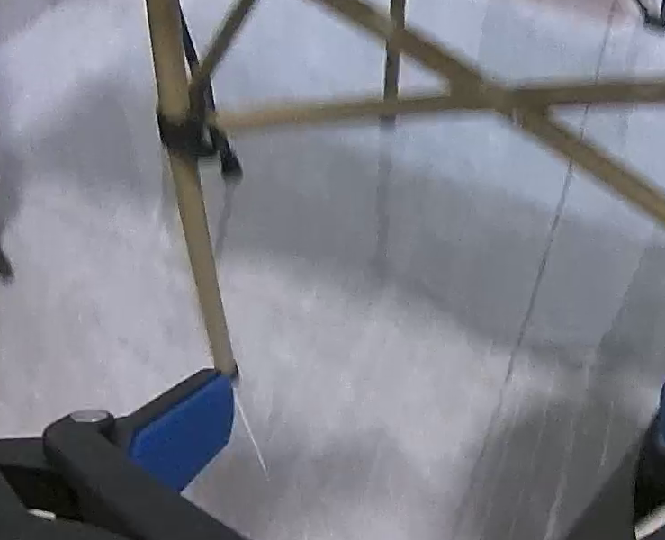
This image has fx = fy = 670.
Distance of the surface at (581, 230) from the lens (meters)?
~0.756 m
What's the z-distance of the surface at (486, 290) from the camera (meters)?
~0.705 m
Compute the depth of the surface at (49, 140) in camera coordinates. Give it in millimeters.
~875 mm
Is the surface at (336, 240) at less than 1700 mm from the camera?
Yes
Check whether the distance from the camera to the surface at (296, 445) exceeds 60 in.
No
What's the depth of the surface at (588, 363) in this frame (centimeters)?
~64.3 cm
